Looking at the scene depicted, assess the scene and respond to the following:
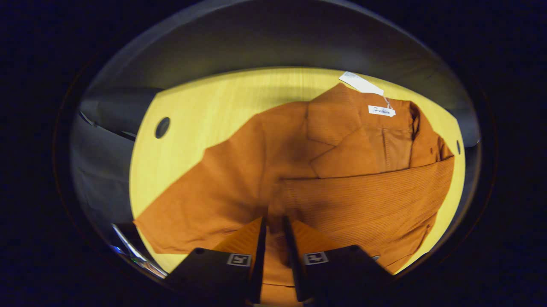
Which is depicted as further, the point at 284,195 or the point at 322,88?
the point at 322,88

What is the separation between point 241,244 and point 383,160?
0.202 metres

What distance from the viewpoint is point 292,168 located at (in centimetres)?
16.4

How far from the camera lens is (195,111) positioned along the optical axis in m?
0.222

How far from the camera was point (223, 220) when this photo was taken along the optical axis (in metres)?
0.158

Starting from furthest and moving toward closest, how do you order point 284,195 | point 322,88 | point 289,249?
point 322,88
point 284,195
point 289,249

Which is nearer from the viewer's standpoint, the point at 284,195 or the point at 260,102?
the point at 284,195

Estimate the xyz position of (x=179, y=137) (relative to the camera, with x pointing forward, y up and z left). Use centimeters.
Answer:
(21.6, 4.3, 18.1)

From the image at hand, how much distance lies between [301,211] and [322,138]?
4.05 inches

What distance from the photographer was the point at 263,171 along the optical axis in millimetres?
168

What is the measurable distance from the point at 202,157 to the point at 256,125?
9.8 centimetres

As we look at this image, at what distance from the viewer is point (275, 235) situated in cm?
13.5

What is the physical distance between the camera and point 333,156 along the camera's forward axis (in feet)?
0.520

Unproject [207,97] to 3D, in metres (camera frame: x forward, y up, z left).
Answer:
(0.226, 0.134, 0.131)

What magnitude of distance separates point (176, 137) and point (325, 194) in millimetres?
275

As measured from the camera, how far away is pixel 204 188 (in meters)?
0.173

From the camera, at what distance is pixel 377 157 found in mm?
150

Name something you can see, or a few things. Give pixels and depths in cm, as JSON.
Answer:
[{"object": "wooden table", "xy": [205, 111], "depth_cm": 21.8}, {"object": "orange garment", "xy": [351, 188], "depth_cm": 14.1}]
